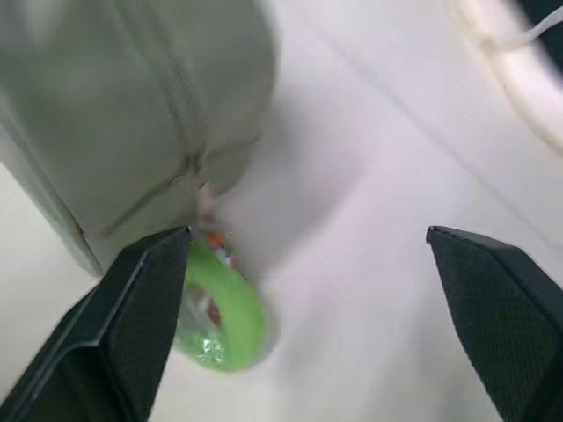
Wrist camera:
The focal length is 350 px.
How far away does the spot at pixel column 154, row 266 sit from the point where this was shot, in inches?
3.0in.
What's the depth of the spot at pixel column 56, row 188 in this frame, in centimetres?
9.0cm.
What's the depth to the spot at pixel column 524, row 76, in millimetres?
339mm.
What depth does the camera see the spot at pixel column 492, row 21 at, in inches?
14.0in.
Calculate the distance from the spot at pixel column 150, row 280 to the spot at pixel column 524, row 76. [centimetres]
40.8cm.
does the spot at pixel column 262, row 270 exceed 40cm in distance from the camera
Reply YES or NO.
NO.
